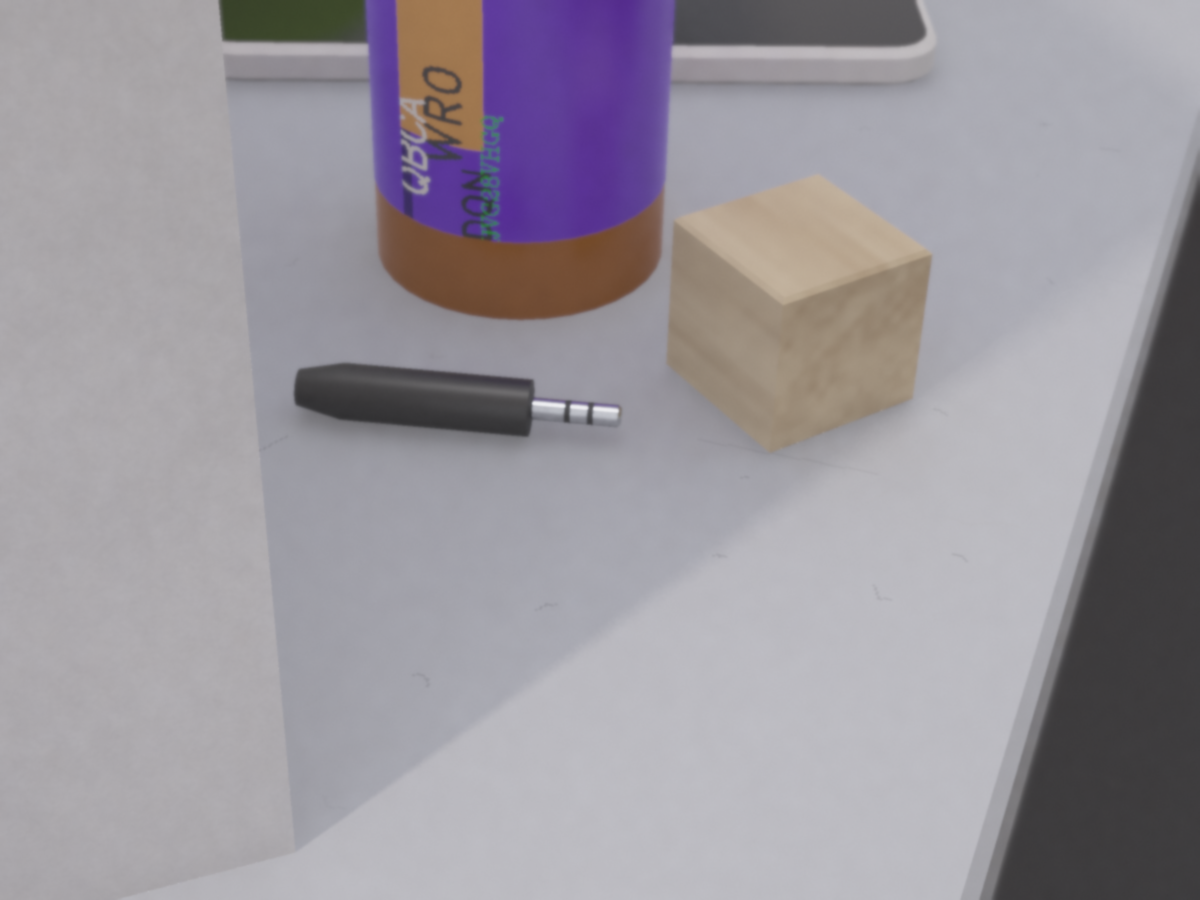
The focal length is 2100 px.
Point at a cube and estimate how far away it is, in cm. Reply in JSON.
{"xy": [796, 310], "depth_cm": 30.4}
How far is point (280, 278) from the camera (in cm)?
35.6
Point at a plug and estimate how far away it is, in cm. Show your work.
Location: (439, 399)
Edges: (294, 386), (621, 416)
Size in the image = sqrt((621 - 294)**2 + (416 - 386)**2) = 328 px
Physical size ~ 5.0 cm
Depth = focal length * physical size / size in the image = 2100 * 5.0 / 328 = 32.0 cm
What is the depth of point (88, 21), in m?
0.183
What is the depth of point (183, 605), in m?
0.224
